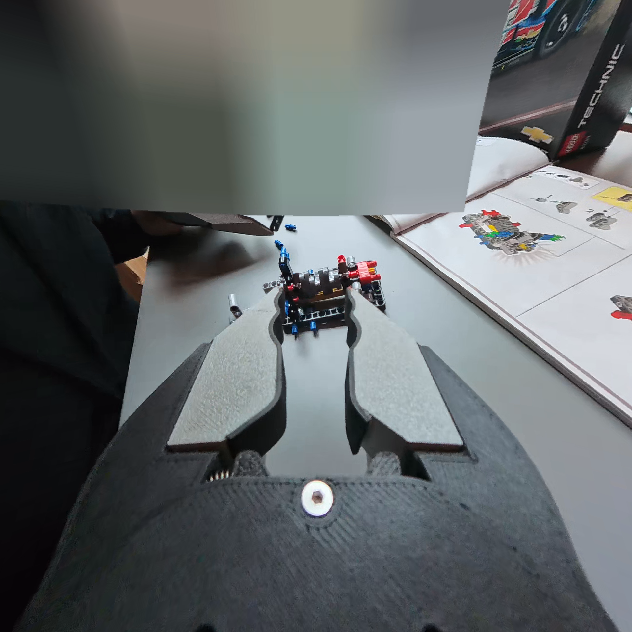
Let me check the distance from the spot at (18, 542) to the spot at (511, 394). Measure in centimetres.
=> 32.6
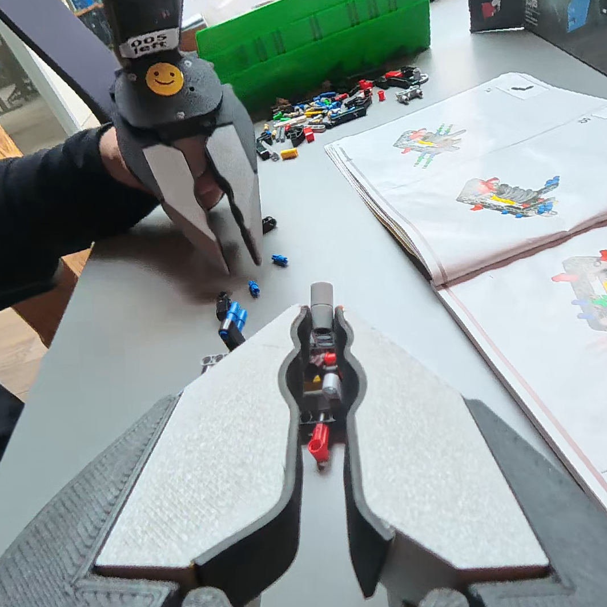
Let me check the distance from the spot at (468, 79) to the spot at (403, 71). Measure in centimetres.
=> 8.8
